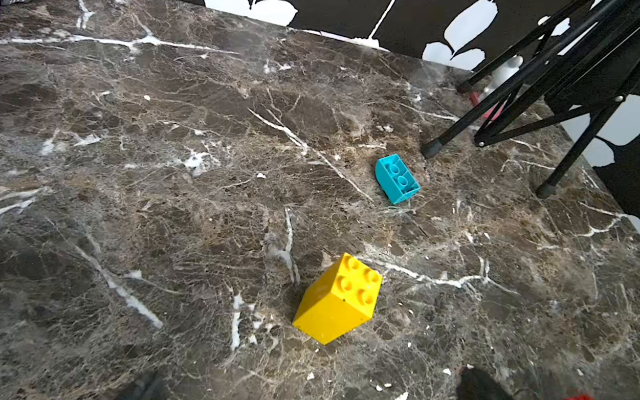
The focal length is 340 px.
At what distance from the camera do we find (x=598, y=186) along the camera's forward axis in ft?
2.078

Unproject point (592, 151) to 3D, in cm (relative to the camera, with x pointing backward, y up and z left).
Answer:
(-73.0, 9.6, -55.9)

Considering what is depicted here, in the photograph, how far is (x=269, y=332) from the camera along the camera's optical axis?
271 millimetres

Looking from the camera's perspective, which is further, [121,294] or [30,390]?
[121,294]

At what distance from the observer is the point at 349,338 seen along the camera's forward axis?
0.297 metres

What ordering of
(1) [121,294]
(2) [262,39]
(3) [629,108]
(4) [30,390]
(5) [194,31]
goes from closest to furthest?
(4) [30,390] → (1) [121,294] → (5) [194,31] → (2) [262,39] → (3) [629,108]

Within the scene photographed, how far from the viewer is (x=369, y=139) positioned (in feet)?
1.450

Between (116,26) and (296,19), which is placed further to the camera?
(296,19)

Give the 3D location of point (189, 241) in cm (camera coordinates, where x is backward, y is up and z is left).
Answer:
(-28.1, -3.2, 10.8)

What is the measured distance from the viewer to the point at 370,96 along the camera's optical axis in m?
0.493

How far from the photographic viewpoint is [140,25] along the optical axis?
381 millimetres

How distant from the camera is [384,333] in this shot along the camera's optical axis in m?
0.313

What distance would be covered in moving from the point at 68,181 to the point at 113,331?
11.9 centimetres

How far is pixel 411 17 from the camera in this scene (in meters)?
0.572

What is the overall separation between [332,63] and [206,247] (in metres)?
0.328

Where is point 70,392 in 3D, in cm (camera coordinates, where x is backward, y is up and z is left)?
(-20.5, -10.9, 15.1)

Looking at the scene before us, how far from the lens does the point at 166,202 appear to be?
289 millimetres

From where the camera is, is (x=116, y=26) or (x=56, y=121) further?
(x=116, y=26)

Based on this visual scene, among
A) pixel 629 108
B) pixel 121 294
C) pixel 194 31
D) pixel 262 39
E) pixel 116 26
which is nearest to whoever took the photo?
pixel 121 294

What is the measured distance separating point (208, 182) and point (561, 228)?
49.9 cm

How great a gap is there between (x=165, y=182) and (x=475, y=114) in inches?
14.15

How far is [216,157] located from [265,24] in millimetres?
242

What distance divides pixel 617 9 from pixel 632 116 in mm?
418
